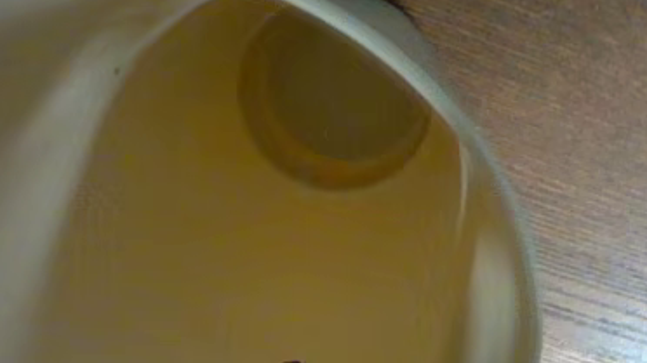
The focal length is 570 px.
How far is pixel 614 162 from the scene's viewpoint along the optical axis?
216 millimetres

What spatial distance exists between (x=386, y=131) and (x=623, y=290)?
0.415 feet

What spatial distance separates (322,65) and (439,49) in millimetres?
46

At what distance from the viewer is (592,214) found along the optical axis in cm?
22.4

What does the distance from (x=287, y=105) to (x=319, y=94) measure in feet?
0.043

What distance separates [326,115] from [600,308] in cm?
14.8

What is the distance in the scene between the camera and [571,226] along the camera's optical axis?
228mm

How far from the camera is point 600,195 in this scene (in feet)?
0.726

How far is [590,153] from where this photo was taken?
21.7 centimetres

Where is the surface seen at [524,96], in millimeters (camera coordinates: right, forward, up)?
(80, 216, 34)

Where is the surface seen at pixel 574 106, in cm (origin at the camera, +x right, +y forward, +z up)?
(10.0, 21.3, 3.0)

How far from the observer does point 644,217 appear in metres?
0.220

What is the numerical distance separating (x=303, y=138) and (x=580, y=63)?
0.112 metres

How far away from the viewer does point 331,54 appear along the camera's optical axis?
0.219m

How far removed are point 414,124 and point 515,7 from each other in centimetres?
5.8

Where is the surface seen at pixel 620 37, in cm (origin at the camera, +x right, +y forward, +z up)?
(11.3, 20.2, 5.5)

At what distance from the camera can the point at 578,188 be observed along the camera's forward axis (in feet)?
0.729

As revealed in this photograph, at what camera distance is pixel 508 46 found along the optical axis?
0.212 metres
